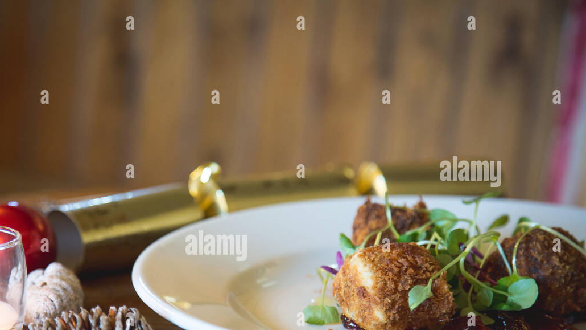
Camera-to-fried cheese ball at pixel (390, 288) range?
0.488 meters
